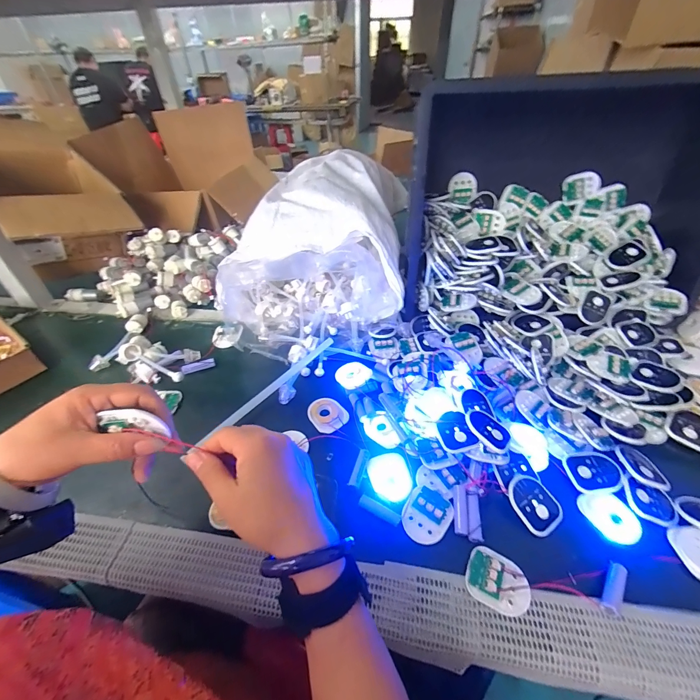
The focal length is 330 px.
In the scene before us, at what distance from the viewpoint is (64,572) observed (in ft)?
1.093

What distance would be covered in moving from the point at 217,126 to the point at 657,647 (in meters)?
1.381

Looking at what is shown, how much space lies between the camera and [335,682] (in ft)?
0.739

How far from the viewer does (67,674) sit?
0.670ft

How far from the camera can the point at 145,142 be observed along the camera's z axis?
1008 mm

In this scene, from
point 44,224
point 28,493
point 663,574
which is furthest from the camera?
point 44,224

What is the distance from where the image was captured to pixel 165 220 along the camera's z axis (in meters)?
0.906

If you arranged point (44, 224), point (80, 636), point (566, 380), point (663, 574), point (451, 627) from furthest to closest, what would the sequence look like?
point (44, 224) > point (566, 380) > point (663, 574) > point (451, 627) > point (80, 636)

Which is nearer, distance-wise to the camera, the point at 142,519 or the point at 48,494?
the point at 48,494

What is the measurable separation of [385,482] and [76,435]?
1.039ft

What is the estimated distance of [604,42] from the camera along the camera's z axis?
1.825m

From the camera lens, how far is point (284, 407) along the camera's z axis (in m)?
0.478

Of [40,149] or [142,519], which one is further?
[40,149]

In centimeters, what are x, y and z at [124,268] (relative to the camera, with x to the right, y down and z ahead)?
(-48.1, -17.4, 69.8)

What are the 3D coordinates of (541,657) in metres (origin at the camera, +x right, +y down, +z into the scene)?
(0.169, 0.272, 0.289)

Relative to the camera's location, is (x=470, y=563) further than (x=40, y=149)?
No

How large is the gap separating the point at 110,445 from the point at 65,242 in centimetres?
69.8

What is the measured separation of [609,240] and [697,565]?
50.5 centimetres

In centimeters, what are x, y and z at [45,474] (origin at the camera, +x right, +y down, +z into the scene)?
(-22.9, 9.3, 24.6)

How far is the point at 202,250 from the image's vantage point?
29.02 inches

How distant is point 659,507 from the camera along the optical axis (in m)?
0.371

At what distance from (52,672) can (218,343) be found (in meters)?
0.442

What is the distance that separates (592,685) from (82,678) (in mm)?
400
